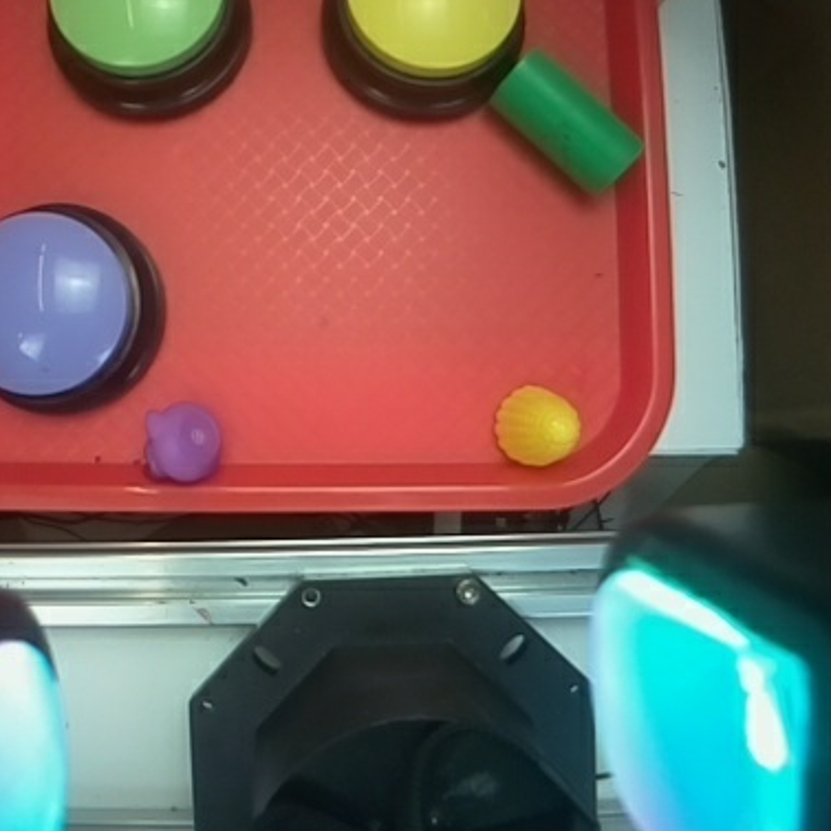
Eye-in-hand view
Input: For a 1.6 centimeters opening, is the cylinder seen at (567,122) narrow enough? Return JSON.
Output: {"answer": false}
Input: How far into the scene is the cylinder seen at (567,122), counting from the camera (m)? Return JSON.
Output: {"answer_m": 0.287}
